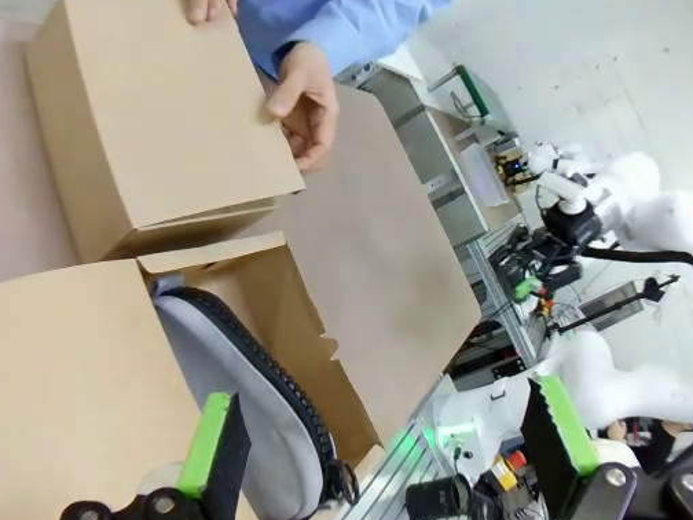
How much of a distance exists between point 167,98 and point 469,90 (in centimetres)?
190.0

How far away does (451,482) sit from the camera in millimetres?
835

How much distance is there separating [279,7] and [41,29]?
1.457 feet

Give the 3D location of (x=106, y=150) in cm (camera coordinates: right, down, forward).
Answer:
(-17.7, -8.1, 33.3)

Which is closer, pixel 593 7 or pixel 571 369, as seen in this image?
pixel 571 369

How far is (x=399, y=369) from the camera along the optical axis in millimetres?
731

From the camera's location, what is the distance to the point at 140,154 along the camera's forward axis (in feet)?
1.189

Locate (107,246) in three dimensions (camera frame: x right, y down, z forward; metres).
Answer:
(-0.179, -0.010, 0.346)

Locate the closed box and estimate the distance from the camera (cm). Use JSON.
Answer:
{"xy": [157, 112], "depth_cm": 39.5}

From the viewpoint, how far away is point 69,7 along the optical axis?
1.122 feet

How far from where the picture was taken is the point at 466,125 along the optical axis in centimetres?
239.2

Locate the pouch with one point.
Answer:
(249, 410)

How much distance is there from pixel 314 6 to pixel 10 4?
3.948 feet

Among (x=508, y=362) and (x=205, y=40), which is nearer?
(x=205, y=40)

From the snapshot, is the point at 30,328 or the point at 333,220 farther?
the point at 333,220

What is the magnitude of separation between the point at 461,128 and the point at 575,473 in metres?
2.424

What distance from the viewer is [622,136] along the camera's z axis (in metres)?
3.013

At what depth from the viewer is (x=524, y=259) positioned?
740 mm

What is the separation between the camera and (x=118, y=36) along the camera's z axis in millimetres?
383
